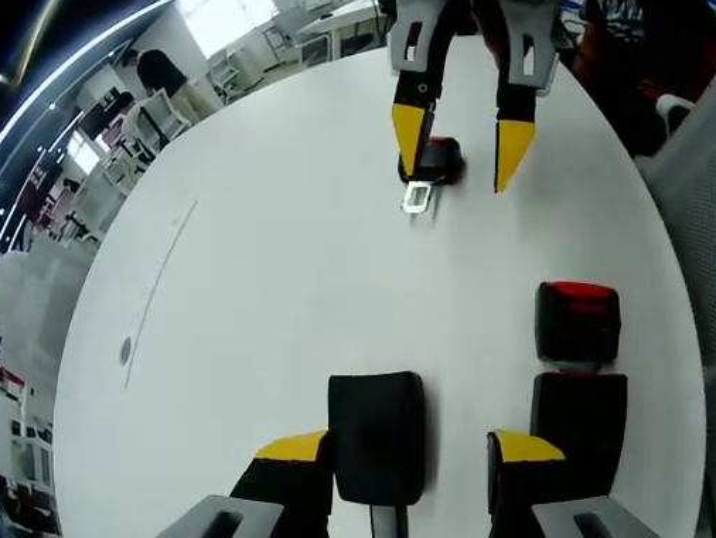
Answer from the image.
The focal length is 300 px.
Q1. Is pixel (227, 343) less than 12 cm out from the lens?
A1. no

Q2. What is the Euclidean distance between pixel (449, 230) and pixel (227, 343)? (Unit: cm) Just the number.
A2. 20.9

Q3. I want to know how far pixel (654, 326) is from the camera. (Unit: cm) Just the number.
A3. 12.0

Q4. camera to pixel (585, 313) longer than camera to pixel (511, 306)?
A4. no

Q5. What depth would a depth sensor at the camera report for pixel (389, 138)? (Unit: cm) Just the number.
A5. 31.0

